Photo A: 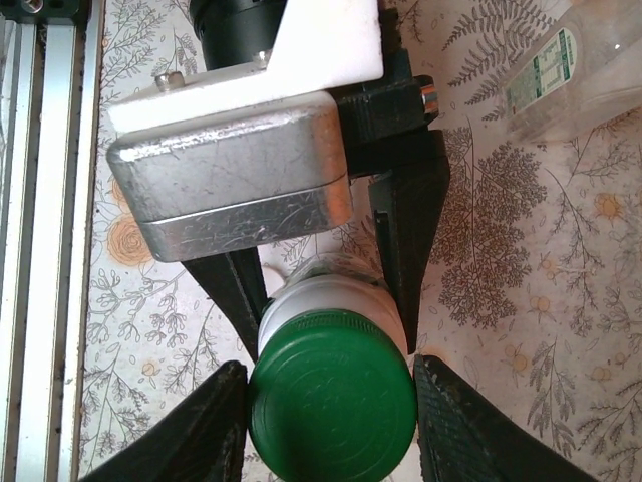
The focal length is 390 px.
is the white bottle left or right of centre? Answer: right
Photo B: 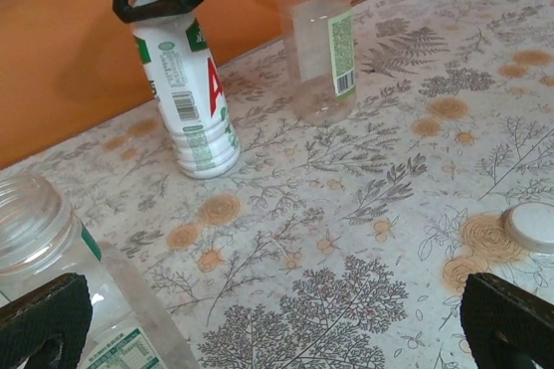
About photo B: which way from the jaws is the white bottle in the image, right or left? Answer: left
